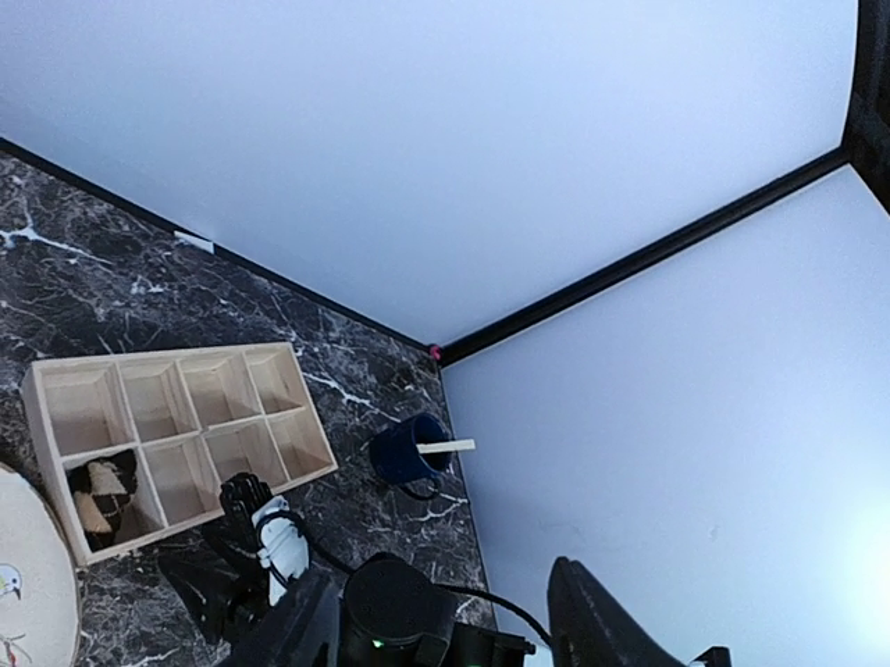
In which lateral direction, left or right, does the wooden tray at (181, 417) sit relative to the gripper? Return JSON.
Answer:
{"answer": "left"}
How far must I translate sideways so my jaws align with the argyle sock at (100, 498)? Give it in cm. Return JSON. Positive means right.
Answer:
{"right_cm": -26.0}
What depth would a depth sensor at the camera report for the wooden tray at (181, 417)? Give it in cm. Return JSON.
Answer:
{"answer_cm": 41.7}
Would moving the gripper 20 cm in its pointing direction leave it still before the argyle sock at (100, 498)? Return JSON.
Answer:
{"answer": false}
